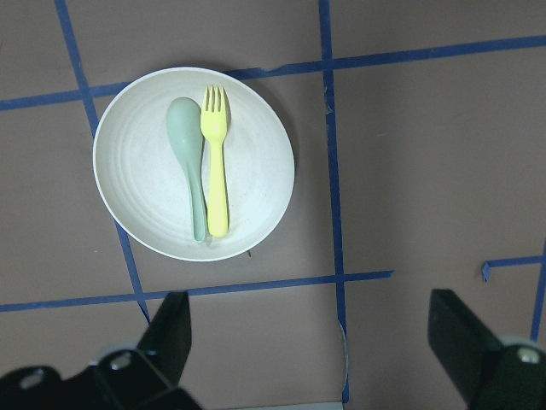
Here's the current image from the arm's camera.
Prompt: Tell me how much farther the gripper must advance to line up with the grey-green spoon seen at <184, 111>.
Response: Around 25.5 centimetres.

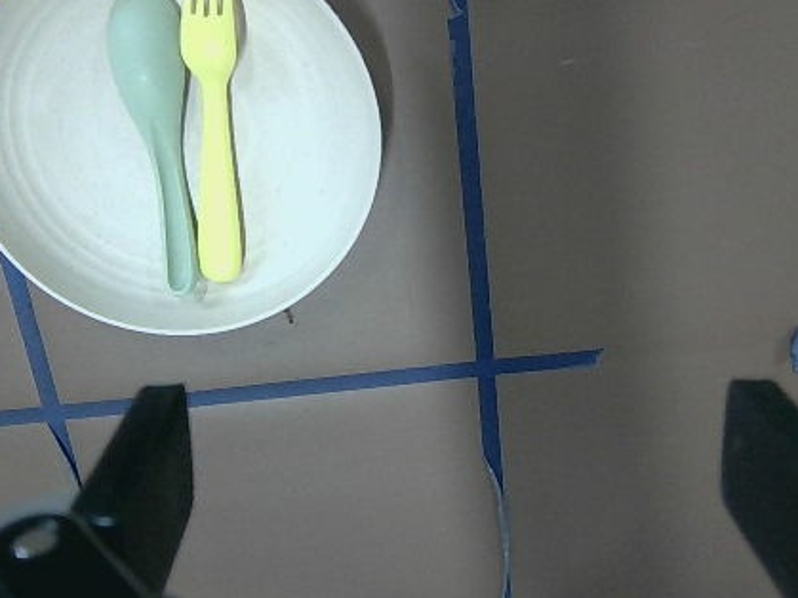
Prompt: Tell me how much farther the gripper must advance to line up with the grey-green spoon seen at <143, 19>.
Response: Around 27.0 centimetres.

